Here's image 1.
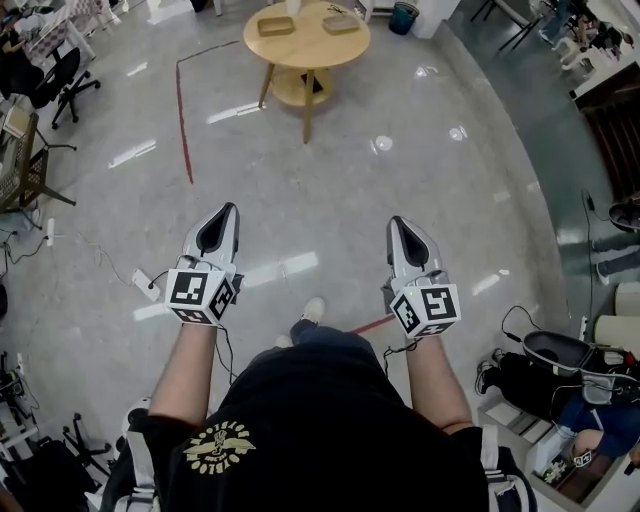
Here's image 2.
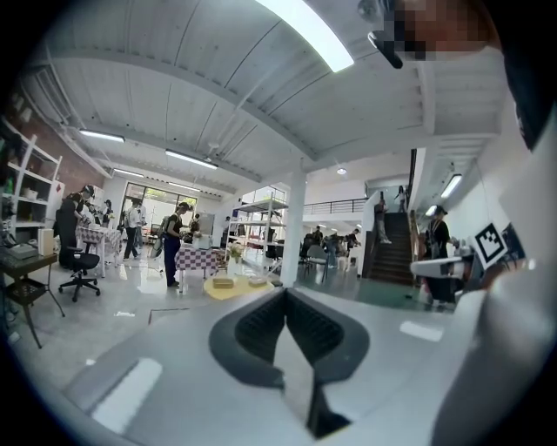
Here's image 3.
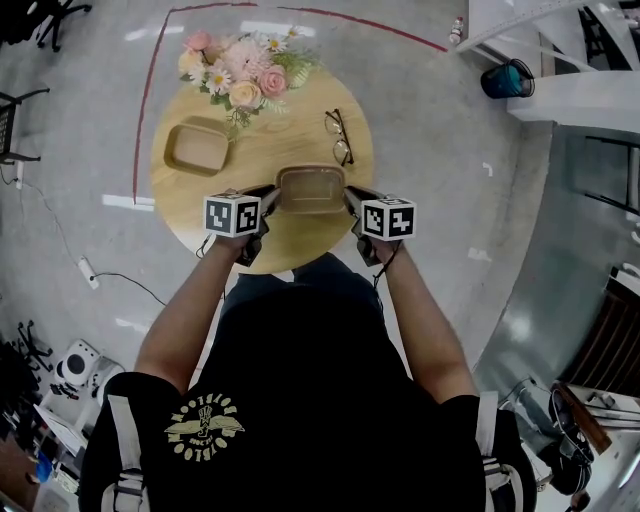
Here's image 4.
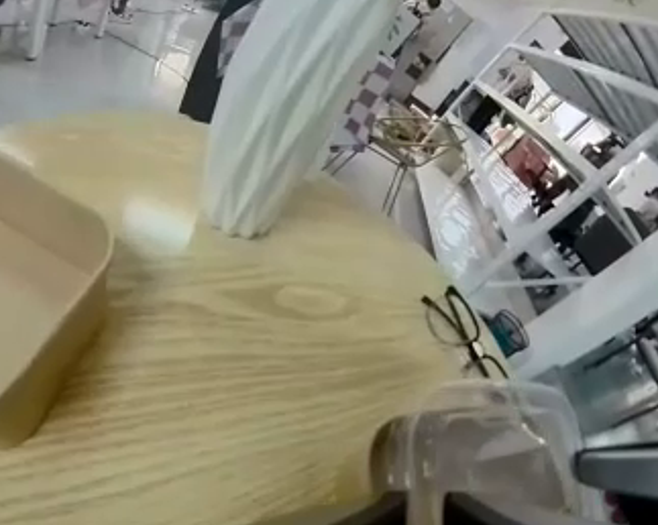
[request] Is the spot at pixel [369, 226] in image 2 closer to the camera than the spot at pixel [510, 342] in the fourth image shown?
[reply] nope
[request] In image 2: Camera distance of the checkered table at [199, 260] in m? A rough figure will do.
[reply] roughly 2.0 metres
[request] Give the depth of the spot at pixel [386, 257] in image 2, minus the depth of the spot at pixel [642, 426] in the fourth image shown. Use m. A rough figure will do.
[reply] 2.1 metres
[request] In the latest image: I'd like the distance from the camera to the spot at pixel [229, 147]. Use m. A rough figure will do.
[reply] roughly 0.2 metres
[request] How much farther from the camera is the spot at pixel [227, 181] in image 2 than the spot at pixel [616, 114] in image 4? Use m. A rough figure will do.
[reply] 3.2 metres
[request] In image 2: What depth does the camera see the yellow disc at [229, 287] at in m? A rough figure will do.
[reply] roughly 0.9 metres
